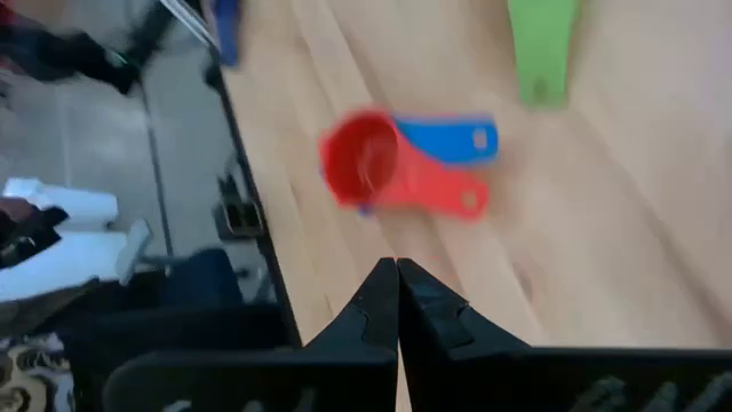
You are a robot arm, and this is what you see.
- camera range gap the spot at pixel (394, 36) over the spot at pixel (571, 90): 9.6 centimetres
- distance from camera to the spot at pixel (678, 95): 22.3 centimetres
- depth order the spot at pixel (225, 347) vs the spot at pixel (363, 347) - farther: the spot at pixel (225, 347)
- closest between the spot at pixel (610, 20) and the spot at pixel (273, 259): the spot at pixel (610, 20)
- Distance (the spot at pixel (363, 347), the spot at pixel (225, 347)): 48.5 centimetres
